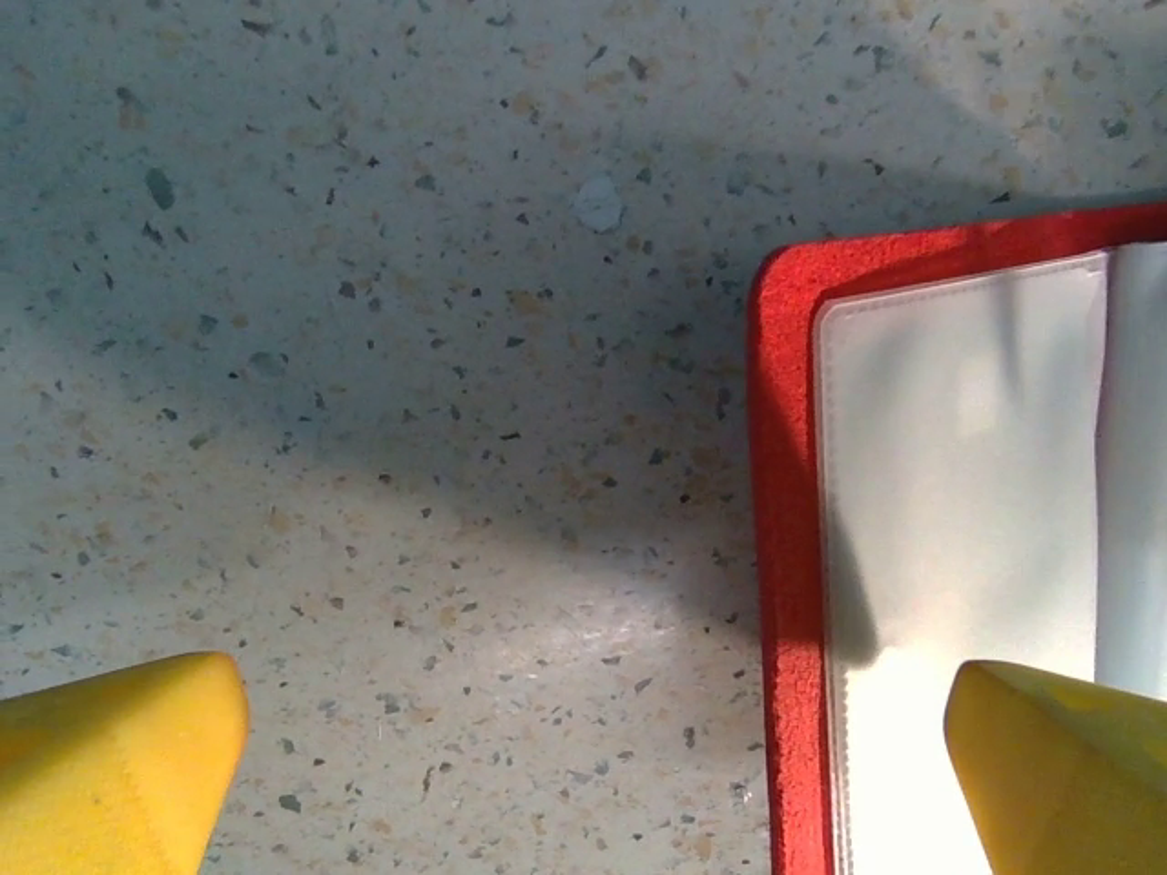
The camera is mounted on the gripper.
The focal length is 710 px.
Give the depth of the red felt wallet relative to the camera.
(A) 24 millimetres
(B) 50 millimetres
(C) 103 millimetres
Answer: (C) 103 millimetres
